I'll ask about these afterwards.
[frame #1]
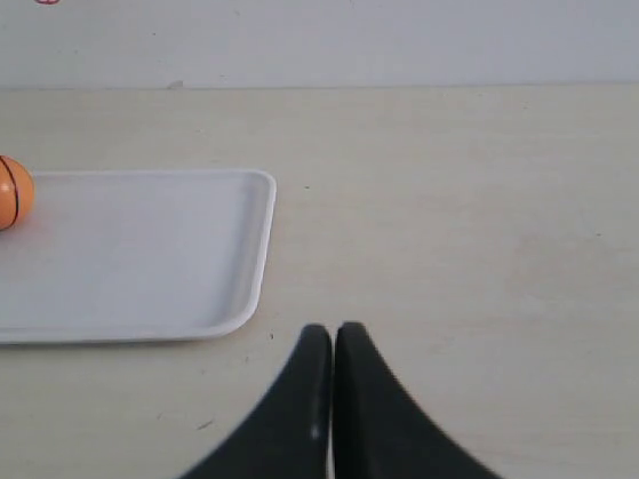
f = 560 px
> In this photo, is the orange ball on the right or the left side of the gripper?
left
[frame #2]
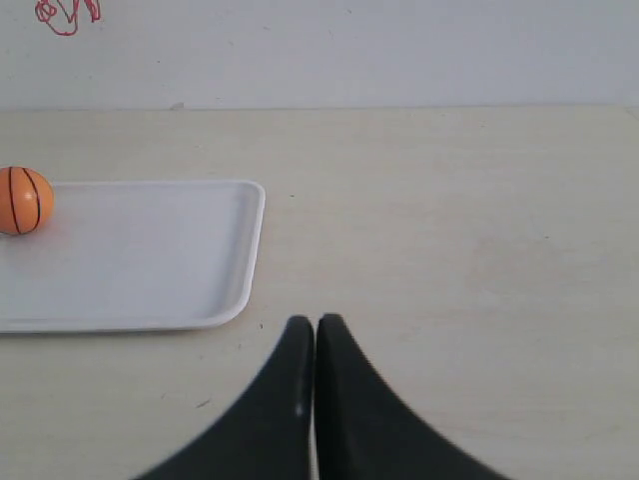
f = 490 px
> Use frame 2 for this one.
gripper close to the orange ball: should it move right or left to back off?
right
